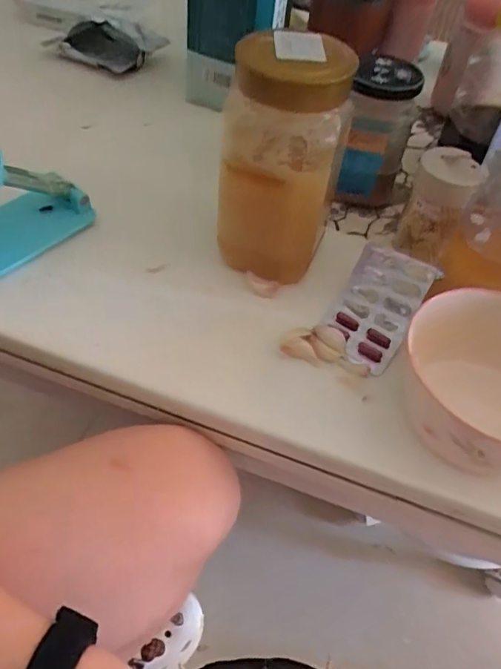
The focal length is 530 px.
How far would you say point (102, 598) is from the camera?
0.297m

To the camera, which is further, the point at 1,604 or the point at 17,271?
the point at 17,271

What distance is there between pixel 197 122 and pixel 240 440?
1.156ft

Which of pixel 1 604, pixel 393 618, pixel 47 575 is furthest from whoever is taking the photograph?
pixel 393 618

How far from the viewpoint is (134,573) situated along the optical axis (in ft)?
0.986

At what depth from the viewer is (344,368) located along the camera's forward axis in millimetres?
363

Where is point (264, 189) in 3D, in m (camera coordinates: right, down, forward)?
(0.009, -0.095, 0.343)

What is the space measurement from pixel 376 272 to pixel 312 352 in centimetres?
8.3

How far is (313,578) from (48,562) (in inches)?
21.71

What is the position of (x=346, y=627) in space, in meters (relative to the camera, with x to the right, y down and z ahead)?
(0.134, 0.408, 0.731)

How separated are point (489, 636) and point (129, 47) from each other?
875 mm

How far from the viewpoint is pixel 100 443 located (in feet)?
1.087

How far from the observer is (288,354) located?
362 mm

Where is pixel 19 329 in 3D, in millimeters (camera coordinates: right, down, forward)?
(-158, -3, 360)

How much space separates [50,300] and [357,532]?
0.585m

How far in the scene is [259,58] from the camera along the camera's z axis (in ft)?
1.071

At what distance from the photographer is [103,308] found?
38.8cm

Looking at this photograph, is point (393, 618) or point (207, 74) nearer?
point (207, 74)

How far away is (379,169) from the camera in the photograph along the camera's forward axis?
46.4cm

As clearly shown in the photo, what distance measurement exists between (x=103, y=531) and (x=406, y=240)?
32.5 cm

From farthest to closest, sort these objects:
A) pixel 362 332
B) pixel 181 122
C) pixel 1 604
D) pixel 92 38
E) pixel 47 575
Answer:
pixel 92 38 > pixel 181 122 > pixel 362 332 > pixel 47 575 > pixel 1 604

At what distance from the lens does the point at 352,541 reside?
766 mm
